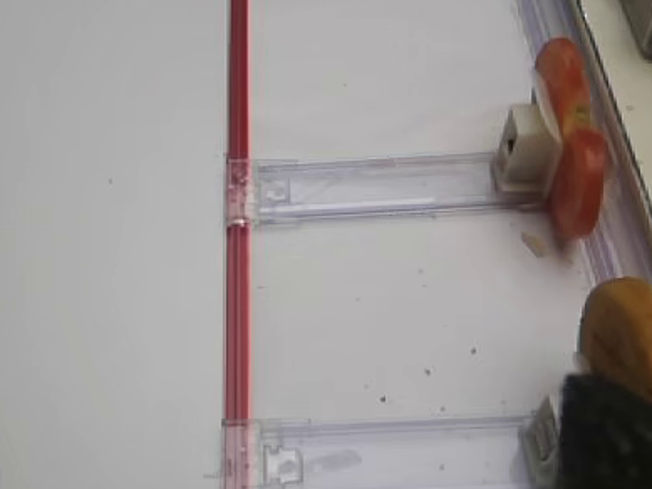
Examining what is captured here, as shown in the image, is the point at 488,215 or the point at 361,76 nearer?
the point at 488,215

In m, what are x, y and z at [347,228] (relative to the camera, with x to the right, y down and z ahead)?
(0.010, -0.008, 0.396)

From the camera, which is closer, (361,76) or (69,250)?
(69,250)

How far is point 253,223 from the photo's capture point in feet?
1.308

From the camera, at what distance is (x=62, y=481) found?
329mm

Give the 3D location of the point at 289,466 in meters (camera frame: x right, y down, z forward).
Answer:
(-0.015, 0.090, 0.332)

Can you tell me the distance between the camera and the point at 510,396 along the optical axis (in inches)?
13.72

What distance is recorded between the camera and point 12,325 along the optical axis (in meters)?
0.369

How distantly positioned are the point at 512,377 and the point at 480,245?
6.7 centimetres

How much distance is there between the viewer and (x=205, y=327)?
0.368 m

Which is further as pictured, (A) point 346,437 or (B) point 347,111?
(B) point 347,111

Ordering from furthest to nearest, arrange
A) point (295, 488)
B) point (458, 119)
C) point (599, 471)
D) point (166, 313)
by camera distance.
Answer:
point (458, 119), point (166, 313), point (295, 488), point (599, 471)

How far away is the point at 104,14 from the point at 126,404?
25.1 cm

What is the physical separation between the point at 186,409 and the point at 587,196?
188 mm

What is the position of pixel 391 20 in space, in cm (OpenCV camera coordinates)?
(3.7, -12.8, 47.4)

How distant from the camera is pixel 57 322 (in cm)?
37.0

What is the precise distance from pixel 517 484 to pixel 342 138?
191 millimetres

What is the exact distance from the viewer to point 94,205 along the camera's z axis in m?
0.406

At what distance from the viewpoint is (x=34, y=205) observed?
1.333ft

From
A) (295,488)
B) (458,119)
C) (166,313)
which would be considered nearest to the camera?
(295,488)

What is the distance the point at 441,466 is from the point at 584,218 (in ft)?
0.385

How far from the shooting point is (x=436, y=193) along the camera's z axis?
0.406 metres

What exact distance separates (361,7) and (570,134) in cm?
17.5
